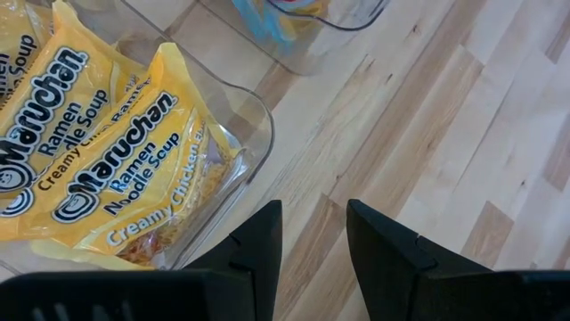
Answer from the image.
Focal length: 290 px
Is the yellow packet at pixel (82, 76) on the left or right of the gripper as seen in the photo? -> left
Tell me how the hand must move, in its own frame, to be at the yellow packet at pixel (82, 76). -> 146 millimetres to the left, 45 millimetres up and 100 millimetres forward.
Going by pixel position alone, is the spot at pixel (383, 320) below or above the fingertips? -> Below.
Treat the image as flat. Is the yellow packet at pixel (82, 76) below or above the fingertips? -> Above.
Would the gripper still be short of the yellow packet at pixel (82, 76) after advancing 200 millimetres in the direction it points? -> No.
